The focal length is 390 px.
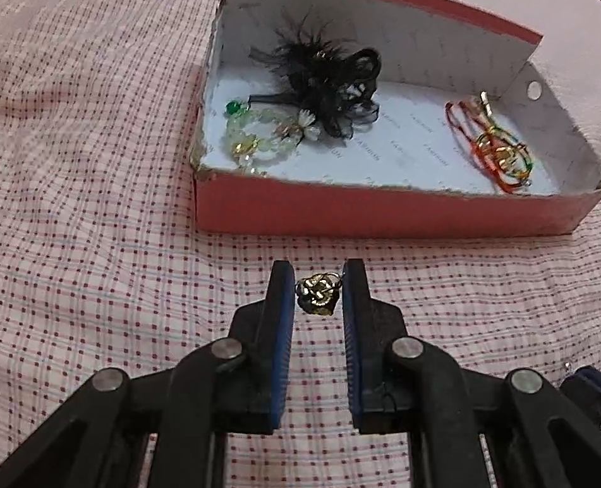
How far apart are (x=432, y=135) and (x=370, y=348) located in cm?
22.0

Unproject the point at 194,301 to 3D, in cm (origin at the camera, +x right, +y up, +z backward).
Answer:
(-4.6, -2.6, -16.7)

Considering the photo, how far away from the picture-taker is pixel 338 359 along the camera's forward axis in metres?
0.163

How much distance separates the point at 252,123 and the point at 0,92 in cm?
18.3

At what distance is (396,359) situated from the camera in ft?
0.256

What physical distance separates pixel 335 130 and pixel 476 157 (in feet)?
0.360

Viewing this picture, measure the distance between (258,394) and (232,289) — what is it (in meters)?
0.103

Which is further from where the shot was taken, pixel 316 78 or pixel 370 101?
pixel 370 101

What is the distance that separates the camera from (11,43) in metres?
0.217

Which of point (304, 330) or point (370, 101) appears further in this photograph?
point (370, 101)

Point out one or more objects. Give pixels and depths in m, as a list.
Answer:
- gold filigree charm [318,294]: 0.123 m
- pink checked bedspread [37,219]: 0.164 m
- red cardboard box [385,212]: 0.181 m

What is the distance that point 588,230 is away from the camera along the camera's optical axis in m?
0.241

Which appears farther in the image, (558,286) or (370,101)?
(370,101)

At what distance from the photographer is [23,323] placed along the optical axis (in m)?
0.134

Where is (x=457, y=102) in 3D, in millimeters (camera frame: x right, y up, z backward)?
(136, 118, -298)

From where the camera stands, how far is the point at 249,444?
13.7cm

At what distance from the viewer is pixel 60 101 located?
209 millimetres

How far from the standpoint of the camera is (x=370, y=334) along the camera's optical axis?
0.291ft
